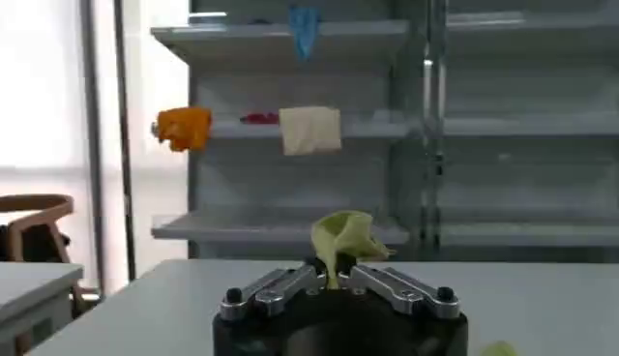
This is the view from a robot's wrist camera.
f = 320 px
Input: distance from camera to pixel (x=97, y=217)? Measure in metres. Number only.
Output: 1.80
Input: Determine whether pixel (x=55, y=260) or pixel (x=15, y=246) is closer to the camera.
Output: pixel (x=15, y=246)
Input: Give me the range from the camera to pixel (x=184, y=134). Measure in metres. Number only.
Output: 1.07
